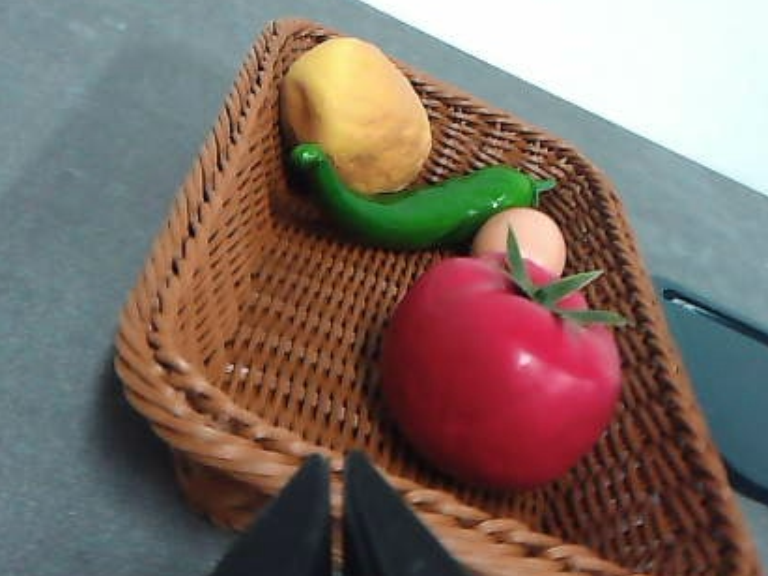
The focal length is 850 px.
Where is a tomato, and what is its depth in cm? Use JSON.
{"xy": [503, 386], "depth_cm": 25.2}
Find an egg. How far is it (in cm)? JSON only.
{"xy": [540, 240], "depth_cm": 38.9}
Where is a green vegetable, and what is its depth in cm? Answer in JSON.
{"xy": [438, 216], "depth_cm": 39.4}
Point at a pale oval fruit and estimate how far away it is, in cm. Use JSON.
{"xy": [350, 103], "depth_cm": 34.9}
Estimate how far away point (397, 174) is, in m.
0.39
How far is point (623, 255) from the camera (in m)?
0.38
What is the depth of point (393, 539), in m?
0.09
